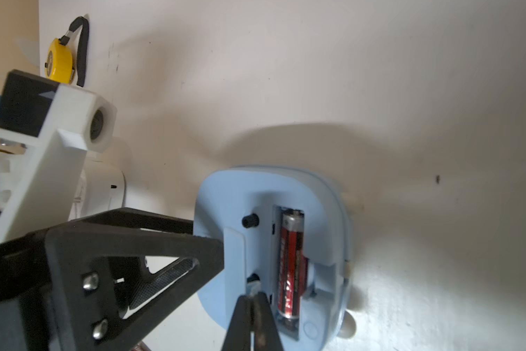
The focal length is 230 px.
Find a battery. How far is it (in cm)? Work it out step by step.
Pixel: (292, 270)
Opposite edges: (278, 263), (307, 265)
Size in the image = √((307 - 278)² + (265 - 263)²) = 29 px
Physical size ≈ 1.4 cm
Distance = focal length · physical size / size in the image = 230 · 1.4 / 29 = 11.1 cm
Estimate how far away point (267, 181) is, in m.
0.116
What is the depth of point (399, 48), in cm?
11.4
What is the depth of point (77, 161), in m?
0.150
